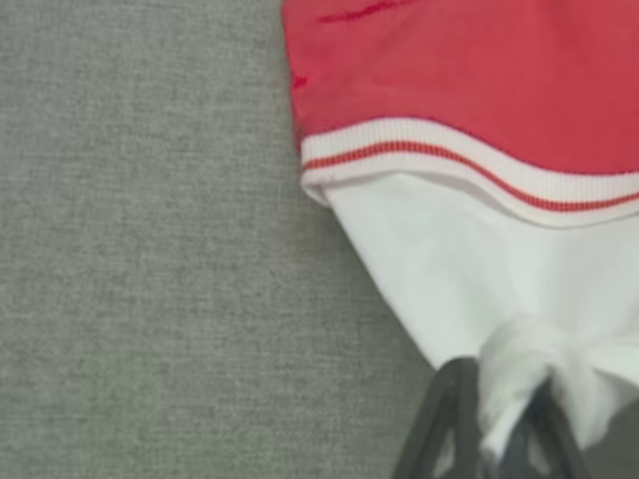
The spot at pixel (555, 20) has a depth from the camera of 0.213 m.
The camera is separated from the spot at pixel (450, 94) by 0.191 m.
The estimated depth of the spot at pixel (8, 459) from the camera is 0.152 m.
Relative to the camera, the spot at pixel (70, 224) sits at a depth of 0.178 m.
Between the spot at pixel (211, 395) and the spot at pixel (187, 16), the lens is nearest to the spot at pixel (211, 395).
